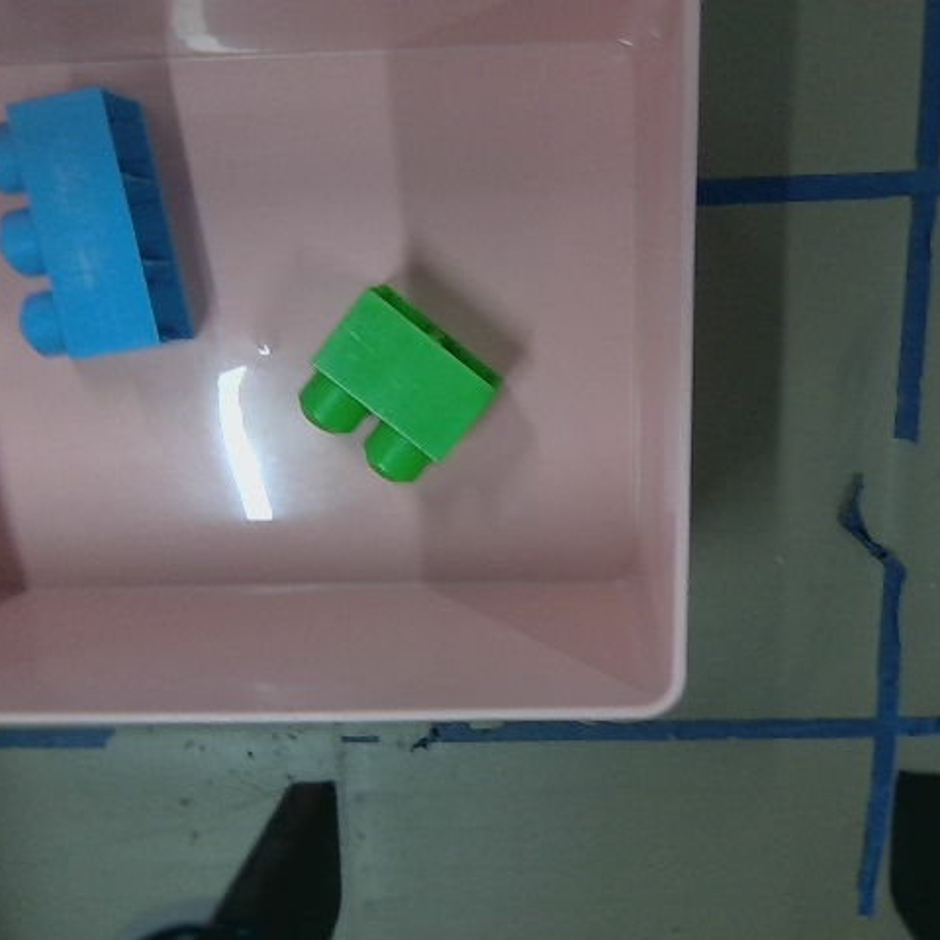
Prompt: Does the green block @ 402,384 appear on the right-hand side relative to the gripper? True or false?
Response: False

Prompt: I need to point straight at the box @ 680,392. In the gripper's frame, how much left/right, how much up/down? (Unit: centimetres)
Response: Go 3.0 centimetres right and 6.8 centimetres up.

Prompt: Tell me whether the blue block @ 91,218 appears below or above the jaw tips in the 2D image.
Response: The blue block @ 91,218 appears above the jaw tips in the 2D image.

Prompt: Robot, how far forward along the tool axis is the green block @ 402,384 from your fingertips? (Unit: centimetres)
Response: It's 19.6 centimetres.

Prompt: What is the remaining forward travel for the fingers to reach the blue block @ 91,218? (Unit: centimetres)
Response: Approx. 19.2 centimetres.

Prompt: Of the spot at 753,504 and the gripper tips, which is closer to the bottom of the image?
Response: The gripper tips are nearer the bottom of the image than the spot at 753,504.

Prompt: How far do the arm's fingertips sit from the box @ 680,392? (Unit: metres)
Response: Something like 0.147 metres.

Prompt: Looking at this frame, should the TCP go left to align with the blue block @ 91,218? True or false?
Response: True

